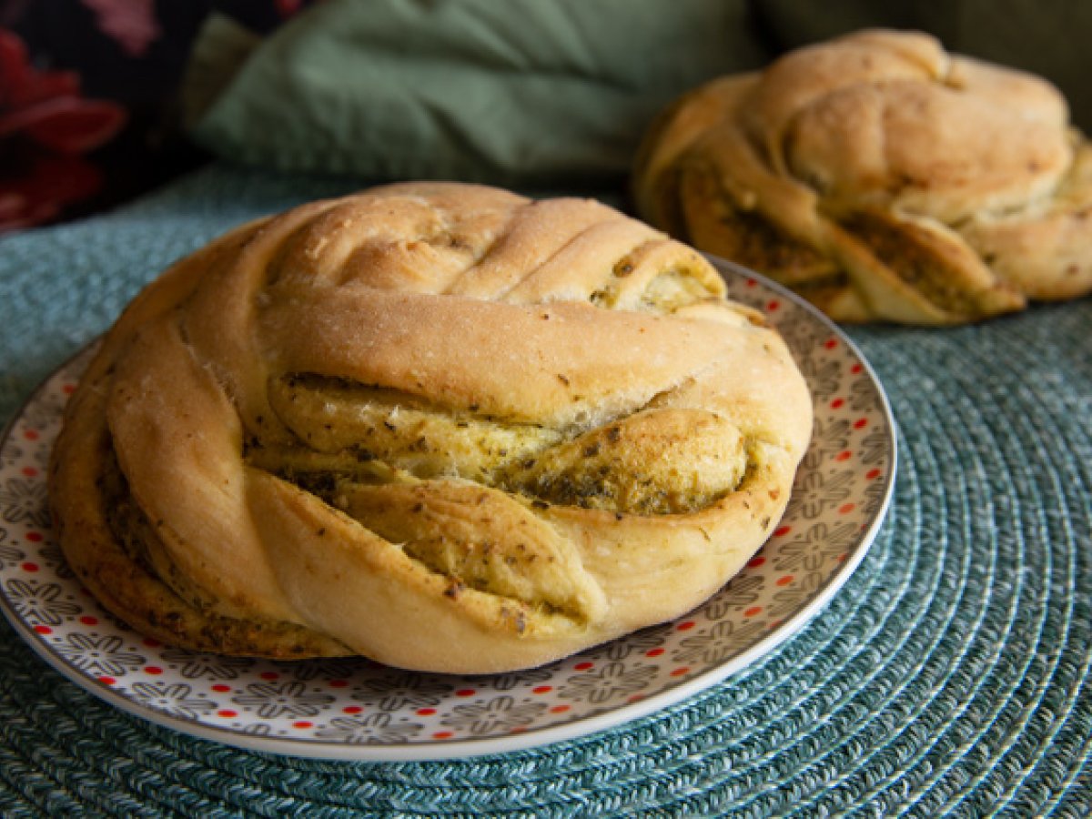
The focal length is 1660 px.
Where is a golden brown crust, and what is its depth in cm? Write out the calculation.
Position in the image: (427, 435)
Endpoints: (55, 468), (809, 402)
Size in the image = √((809 − 55)² + (468 − 402)²) = 757 px
True size ≈ 17.0 cm
Distance = focal length × true size / size in the image = 1660 × 17.0 / 757 = 37.3 cm
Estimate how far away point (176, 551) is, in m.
0.370
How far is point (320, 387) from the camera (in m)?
0.377
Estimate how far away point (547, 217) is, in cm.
41.0
